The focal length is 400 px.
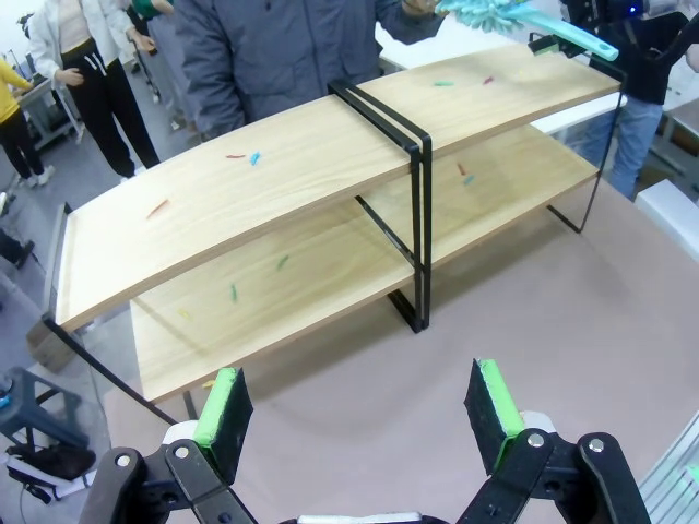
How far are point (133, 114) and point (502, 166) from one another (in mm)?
2280

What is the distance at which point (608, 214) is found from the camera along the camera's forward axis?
2.453 feet

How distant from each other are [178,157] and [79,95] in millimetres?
2074

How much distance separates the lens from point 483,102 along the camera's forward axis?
443mm

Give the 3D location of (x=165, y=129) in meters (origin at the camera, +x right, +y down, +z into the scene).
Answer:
(-1.420, -1.071, 2.712)

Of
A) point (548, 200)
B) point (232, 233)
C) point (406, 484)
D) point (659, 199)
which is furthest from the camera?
point (659, 199)

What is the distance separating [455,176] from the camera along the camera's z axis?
63.8cm

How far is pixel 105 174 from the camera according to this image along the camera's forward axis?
2.57 meters

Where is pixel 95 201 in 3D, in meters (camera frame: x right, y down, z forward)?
(-0.333, -0.087, 0.441)

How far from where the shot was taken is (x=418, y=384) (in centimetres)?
58.8

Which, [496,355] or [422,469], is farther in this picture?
[496,355]

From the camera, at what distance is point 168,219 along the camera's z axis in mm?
386

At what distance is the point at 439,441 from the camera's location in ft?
1.73

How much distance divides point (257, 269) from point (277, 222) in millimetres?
220

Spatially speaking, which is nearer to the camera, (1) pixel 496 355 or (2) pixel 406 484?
(2) pixel 406 484

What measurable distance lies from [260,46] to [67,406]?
167.7 centimetres

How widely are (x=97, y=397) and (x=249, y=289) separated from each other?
140.6 centimetres

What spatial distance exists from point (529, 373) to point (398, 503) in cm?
28.3

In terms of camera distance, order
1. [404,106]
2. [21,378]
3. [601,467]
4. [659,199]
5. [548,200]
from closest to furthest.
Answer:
[601,467] < [404,106] < [548,200] < [21,378] < [659,199]

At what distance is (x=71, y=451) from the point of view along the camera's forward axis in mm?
1186

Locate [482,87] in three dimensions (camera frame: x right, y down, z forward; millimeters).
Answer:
(177, -239, 469)

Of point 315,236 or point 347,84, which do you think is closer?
point 347,84

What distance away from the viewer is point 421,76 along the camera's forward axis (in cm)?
50.6
